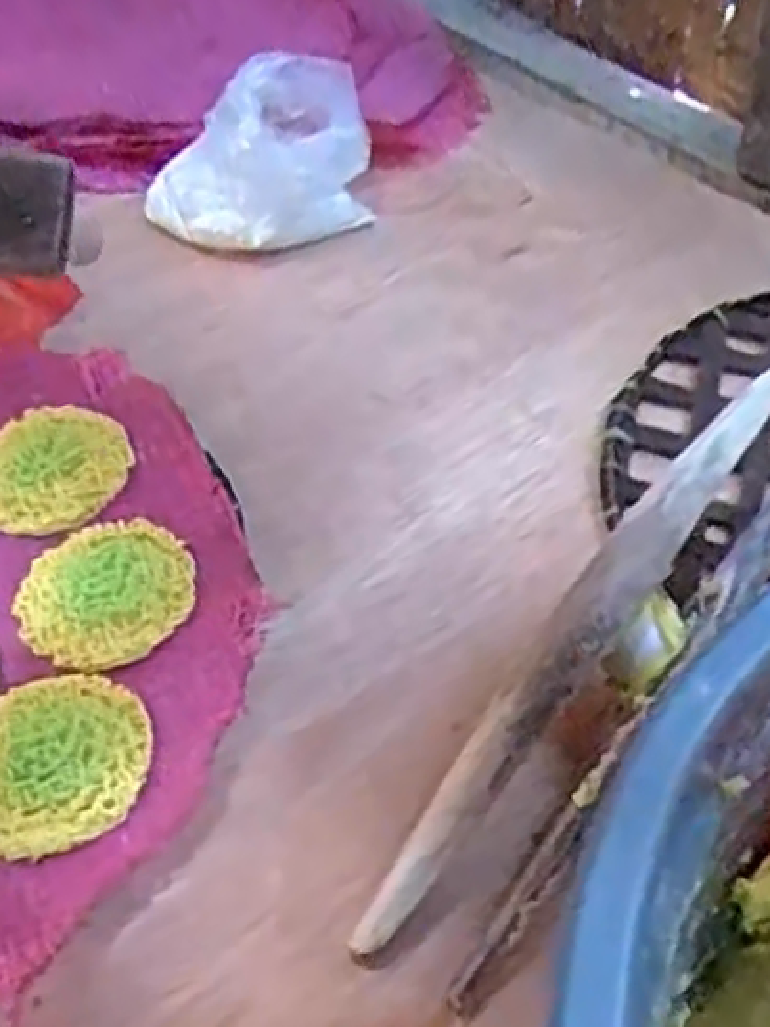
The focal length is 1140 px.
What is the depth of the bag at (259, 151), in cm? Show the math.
Edge pixels: (144, 213), (373, 213)
Physical size: about 14.8 cm
Size in pixels = 373 - 144 = 229 px
Distance from the camera = focal length * physical size / size in pixels = 1140 * 14.8 / 229 = 73.7 cm
